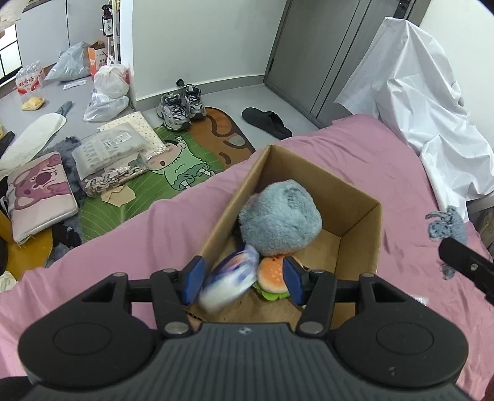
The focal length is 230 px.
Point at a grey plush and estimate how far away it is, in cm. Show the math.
Location: (280, 220)
Opposite edges: (263, 190), (294, 251)
Size in pixels = sqrt((294 - 263)^2 + (251 - 190)^2) = 68 px
True size ≈ 7.1 cm
Depth = focal length * true size / size in pixels = 230 * 7.1 / 68 = 24.0 cm
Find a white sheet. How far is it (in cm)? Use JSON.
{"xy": [403, 84], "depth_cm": 47.8}
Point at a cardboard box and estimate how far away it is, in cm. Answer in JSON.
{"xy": [345, 248], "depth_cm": 27.5}
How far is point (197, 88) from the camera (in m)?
1.050
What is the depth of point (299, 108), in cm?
134.6
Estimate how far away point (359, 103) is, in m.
0.670
